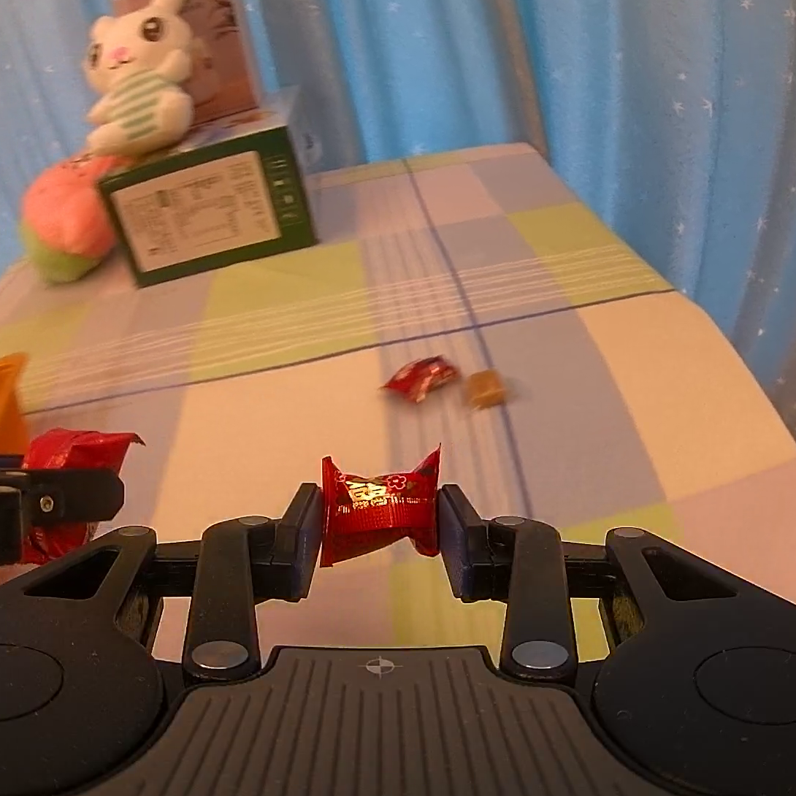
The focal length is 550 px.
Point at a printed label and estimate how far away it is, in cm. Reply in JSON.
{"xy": [207, 209], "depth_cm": 50.1}
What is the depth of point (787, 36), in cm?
51.1
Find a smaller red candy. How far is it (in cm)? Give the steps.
Pixel: (418, 377)
Endpoints: (398, 393), (447, 360)
Span in pixels = sqrt((447 - 398)^2 + (393 - 360)^2) = 59 px
Physical span: about 3.8 cm
Depth = focal length * physical span / span in pixels = 550 * 3.8 / 59 = 35.4 cm
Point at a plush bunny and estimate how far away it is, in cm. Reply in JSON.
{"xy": [139, 60], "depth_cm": 44.1}
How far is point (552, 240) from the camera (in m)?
0.47
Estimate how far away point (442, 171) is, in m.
0.64
